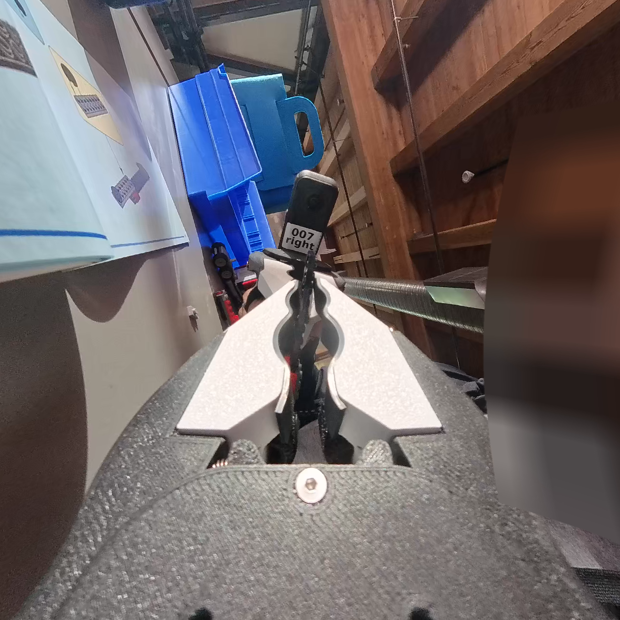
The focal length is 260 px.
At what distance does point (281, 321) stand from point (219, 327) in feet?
0.71

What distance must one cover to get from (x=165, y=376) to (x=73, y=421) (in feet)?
0.21

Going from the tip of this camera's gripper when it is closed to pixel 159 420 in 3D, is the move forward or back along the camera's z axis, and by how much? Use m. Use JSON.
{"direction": "back", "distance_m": 0.086}

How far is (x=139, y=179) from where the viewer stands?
0.622 feet

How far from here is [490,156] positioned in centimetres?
270.6

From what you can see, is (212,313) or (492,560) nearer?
(492,560)

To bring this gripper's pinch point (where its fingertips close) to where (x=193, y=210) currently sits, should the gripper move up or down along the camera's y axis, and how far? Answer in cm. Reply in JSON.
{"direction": "up", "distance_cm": 11.8}

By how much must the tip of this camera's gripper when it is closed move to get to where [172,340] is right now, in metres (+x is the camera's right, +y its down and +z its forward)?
(-0.087, 0.035, 0.013)

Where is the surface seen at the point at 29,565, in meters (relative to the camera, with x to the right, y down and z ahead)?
(-0.063, 0.057, 0.058)

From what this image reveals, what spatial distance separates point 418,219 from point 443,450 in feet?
15.28

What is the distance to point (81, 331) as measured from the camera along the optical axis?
0.307 feet

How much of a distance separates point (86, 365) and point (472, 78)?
3.87 metres

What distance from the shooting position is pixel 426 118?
11.024 feet

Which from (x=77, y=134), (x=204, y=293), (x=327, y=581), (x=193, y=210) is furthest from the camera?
(x=193, y=210)

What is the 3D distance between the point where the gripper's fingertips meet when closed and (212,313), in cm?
17.2

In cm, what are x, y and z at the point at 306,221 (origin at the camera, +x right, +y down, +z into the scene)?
(-0.4, -9.3, 27.5)

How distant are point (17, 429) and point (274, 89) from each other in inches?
34.70

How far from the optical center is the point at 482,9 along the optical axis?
236.6cm

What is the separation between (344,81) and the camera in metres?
3.77

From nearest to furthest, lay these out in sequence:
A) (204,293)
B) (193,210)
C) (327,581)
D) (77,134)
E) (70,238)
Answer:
(327,581) → (70,238) → (77,134) → (204,293) → (193,210)

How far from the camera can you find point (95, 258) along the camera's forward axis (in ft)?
0.24

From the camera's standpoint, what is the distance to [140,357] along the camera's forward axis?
0.410 ft

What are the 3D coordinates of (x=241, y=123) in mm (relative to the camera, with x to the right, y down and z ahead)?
(-99, -271, 378)

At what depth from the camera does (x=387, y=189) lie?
4.01 meters

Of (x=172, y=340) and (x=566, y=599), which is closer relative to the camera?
(x=566, y=599)

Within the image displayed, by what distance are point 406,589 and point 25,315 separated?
11.0cm

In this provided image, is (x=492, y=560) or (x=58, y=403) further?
(x=58, y=403)
